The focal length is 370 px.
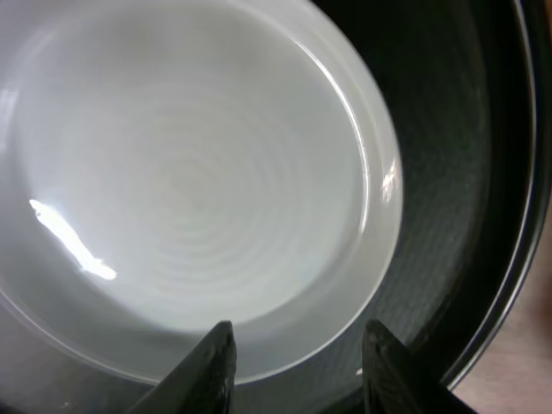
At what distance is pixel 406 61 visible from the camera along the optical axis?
0.150m

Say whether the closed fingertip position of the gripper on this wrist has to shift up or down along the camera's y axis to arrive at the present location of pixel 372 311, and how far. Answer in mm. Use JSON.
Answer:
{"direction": "down", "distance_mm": 20}

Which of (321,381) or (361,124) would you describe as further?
(321,381)

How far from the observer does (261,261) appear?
0.183 meters

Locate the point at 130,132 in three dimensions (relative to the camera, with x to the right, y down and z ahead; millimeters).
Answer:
(-64, -33, 170)

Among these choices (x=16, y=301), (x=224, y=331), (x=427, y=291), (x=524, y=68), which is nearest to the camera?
(x=224, y=331)

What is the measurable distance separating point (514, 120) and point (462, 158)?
26 millimetres

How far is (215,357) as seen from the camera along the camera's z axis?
7.4cm

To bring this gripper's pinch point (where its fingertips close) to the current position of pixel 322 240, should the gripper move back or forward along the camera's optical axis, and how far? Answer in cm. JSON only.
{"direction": "forward", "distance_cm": 8.3}

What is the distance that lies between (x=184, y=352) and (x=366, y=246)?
112 millimetres

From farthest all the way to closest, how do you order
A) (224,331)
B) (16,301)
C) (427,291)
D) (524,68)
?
(16,301) > (427,291) > (524,68) > (224,331)

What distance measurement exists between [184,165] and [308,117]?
6.0cm

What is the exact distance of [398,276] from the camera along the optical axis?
0.599 feet

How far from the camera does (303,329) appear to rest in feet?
0.634

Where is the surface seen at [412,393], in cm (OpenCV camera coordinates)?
(2.2, 3.0, 5.8)

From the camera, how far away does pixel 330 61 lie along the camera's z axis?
0.493 ft

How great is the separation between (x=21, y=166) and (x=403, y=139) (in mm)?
176

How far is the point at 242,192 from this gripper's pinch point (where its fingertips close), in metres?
0.091

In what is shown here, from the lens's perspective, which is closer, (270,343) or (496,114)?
(496,114)

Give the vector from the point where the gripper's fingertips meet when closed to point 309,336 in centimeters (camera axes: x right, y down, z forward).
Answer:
(1.2, 3.4, 9.9)

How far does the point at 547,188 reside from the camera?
0.159 meters

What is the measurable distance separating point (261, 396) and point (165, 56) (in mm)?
184

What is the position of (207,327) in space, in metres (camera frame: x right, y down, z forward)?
(-0.035, 0.063, 0.197)

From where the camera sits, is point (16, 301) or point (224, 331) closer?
point (224, 331)

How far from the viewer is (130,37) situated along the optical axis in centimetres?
15.6

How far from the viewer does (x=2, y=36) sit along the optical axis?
0.162m

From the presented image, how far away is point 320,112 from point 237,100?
3.5cm
